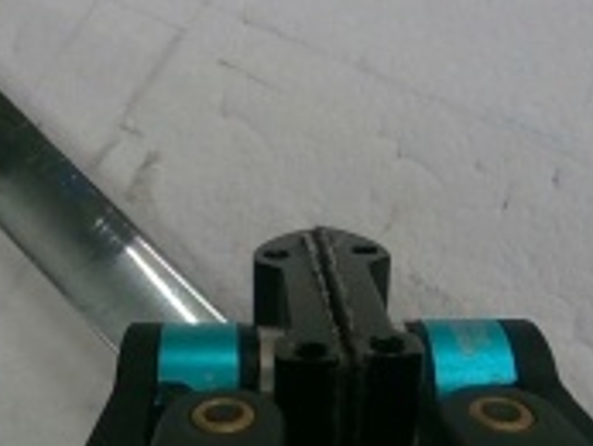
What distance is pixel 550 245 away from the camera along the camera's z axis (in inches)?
5.22

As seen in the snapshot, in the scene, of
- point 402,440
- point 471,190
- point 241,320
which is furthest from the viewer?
point 471,190

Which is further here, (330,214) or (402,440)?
(330,214)

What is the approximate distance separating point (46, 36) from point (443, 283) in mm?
92

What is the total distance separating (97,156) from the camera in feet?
0.459

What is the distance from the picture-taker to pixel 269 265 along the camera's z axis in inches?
3.74

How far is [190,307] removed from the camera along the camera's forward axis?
11.1 centimetres

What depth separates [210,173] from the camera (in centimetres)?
13.8

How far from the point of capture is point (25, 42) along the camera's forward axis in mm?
150

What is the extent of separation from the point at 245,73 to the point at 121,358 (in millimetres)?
78

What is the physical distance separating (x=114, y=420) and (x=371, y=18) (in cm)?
10.2

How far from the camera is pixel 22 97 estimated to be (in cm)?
14.5

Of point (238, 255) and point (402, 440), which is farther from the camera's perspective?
point (238, 255)

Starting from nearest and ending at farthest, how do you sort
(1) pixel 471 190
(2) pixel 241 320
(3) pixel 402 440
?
(3) pixel 402 440
(2) pixel 241 320
(1) pixel 471 190

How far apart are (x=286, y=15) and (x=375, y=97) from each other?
0.025 m

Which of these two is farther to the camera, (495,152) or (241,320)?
(495,152)

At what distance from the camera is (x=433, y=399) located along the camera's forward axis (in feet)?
0.266

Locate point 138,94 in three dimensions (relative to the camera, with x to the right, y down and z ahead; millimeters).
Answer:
(-31, -25, 145)

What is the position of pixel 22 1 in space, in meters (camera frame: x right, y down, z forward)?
(-0.057, -0.046, 0.153)

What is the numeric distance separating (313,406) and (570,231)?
76mm

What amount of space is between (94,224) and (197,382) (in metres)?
0.058

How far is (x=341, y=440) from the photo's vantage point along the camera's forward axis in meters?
0.078

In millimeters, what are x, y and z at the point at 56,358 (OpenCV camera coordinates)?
(-42, 24, 126)
